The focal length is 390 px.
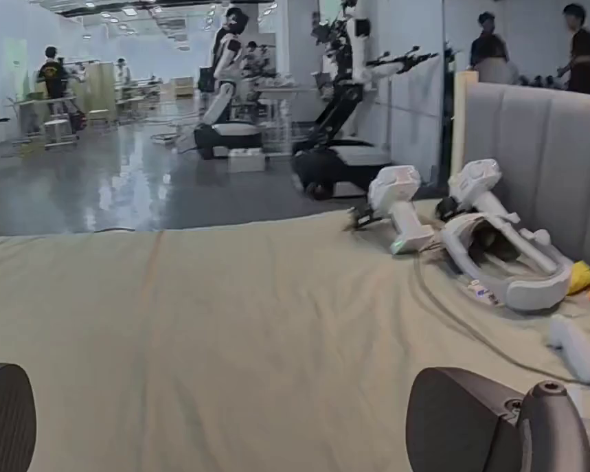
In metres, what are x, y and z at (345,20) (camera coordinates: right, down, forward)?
(0.378, -1.387, 2.290)

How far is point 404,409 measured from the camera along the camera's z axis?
445 mm

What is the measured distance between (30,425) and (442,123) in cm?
281.7

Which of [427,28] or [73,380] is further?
[427,28]

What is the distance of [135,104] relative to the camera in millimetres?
5802

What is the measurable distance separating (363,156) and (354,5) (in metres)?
1.066

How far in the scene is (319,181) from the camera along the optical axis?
8.579ft

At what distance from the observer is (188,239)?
2.957 feet

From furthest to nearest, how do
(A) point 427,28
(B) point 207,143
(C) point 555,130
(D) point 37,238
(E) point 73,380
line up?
(B) point 207,143
(A) point 427,28
(D) point 37,238
(C) point 555,130
(E) point 73,380

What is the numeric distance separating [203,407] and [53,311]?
1.125 ft

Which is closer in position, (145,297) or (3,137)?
(145,297)

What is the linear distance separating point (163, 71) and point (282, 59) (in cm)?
216.3

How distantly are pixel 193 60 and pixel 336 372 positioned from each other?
21.696ft

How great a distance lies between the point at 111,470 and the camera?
0.332 metres

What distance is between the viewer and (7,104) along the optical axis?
503.2 centimetres

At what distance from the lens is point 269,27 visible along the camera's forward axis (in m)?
6.217

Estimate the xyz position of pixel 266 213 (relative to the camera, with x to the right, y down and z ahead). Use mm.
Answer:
(-183, -144, 2494)

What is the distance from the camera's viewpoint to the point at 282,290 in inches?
27.67

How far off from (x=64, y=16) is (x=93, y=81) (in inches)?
57.17

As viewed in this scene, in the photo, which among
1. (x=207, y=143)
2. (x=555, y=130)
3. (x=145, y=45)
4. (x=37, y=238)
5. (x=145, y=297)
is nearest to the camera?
(x=145, y=297)

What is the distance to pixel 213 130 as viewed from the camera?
372.6 cm

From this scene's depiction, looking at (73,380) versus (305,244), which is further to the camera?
(305,244)

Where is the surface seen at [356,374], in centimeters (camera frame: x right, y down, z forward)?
(8.5, 18.5, 50.3)
